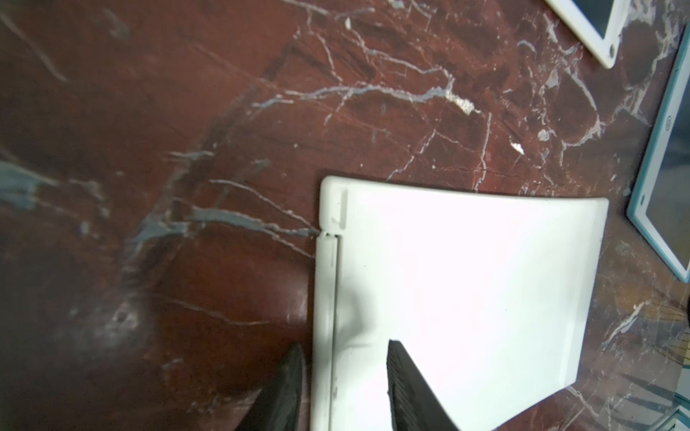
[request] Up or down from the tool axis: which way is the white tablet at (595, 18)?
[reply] Move the gripper up.
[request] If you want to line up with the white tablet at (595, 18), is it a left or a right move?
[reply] The answer is right.
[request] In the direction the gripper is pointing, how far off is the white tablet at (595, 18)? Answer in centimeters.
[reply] Approx. 12.5 cm.
